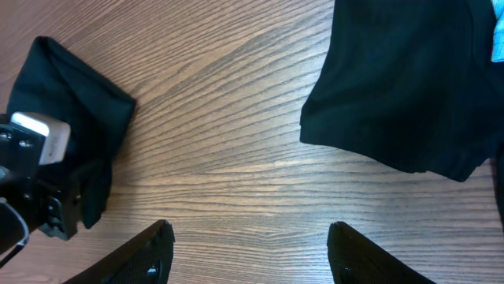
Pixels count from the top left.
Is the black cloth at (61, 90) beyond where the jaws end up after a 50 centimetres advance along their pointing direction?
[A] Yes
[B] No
B
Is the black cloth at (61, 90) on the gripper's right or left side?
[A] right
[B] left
B
